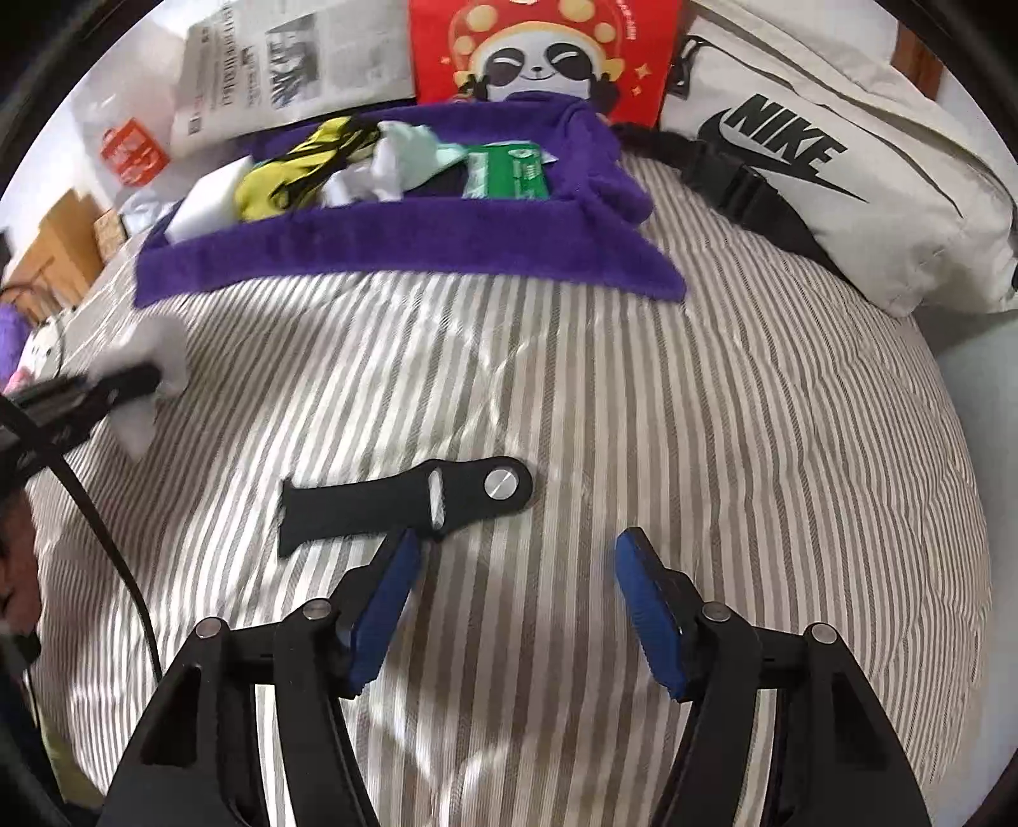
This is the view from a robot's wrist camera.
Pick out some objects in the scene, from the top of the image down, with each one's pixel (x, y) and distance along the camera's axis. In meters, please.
- green packet: [509, 170], 0.219 m
- yellow black cloth: [293, 180], 0.154 m
- purple fabric basket: [587, 232], 0.158 m
- black watch strap: [436, 499], 0.123 m

